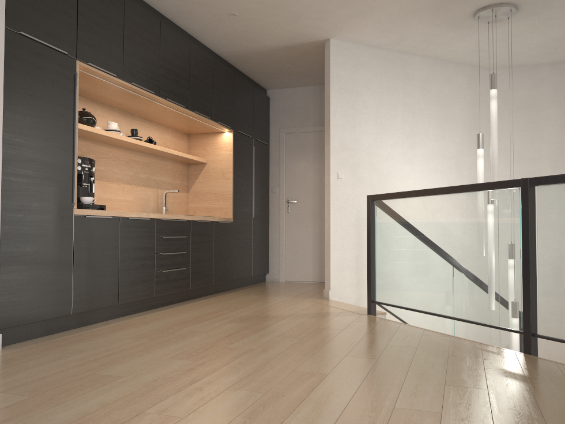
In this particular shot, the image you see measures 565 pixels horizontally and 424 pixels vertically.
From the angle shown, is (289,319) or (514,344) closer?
(289,319)

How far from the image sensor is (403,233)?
3926 millimetres

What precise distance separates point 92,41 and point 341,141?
8.54 feet

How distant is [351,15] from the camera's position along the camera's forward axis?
4.75m

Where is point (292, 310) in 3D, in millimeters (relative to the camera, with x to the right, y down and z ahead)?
(89, 865, 4482)

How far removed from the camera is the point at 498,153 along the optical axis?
6217 mm

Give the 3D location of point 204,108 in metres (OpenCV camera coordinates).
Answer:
(-0.82, -1.10, 5.40)

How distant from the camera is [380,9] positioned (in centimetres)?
462

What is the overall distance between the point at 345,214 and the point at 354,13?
1.95 metres

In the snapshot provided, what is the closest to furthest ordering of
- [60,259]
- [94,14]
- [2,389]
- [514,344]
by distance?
[2,389], [60,259], [94,14], [514,344]

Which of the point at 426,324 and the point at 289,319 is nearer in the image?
the point at 289,319

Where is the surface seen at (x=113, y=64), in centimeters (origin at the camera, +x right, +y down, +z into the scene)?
(-132, -115, 399)

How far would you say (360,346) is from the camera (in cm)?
307

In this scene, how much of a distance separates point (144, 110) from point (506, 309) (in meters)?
3.68

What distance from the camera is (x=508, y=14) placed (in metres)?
4.65

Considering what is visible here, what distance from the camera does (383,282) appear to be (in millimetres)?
4147

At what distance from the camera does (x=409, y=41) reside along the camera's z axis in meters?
5.39

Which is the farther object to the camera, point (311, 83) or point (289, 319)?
point (311, 83)

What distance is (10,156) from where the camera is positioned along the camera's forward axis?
3065mm

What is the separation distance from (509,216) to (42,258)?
292cm

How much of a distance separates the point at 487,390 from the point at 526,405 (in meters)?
0.21

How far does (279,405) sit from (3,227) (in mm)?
2020

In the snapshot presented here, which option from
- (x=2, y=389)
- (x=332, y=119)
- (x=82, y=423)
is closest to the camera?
(x=82, y=423)
